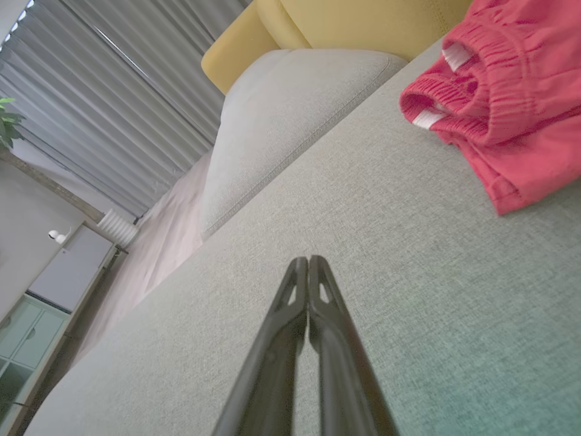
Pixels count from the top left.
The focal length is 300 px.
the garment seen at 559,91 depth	12 cm.
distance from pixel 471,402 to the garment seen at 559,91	14 cm.
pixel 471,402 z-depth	11 cm.
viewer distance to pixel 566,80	12 cm.
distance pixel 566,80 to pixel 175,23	371 cm.
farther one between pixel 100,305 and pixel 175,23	Pixel 175,23.
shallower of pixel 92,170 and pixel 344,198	Pixel 344,198.
